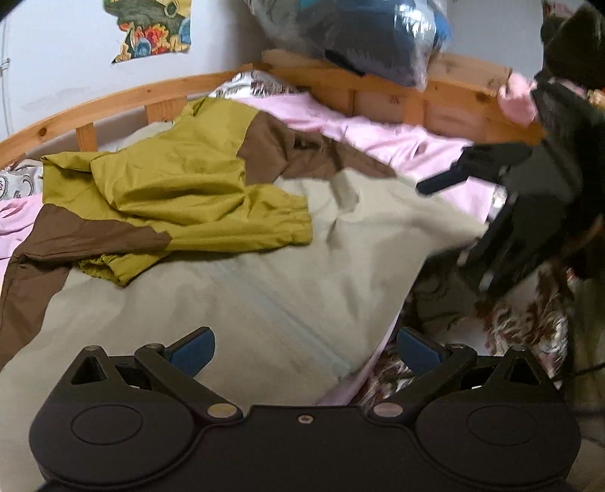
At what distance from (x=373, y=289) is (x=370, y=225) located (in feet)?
0.30

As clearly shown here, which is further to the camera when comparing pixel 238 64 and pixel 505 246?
pixel 238 64

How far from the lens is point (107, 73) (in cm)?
45.5

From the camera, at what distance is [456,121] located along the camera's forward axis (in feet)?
1.55

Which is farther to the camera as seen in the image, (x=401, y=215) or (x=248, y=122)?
(x=248, y=122)

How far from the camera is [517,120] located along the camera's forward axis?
13.73 inches

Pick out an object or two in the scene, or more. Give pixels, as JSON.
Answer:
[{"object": "wall poster", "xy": [151, 30]}]

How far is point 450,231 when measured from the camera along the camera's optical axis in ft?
0.92

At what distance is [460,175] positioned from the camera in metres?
0.22

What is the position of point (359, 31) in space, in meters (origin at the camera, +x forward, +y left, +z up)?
(0.399, -0.100, 0.434)

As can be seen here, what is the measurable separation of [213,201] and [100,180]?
20.8 cm

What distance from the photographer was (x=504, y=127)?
0.39m

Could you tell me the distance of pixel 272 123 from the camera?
1.546ft

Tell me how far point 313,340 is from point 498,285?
5.06 inches

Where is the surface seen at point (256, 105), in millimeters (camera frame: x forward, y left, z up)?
(534, 106, 332)

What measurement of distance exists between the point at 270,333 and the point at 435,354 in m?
0.13

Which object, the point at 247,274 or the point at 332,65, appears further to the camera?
the point at 332,65

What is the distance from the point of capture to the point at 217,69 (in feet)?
2.23
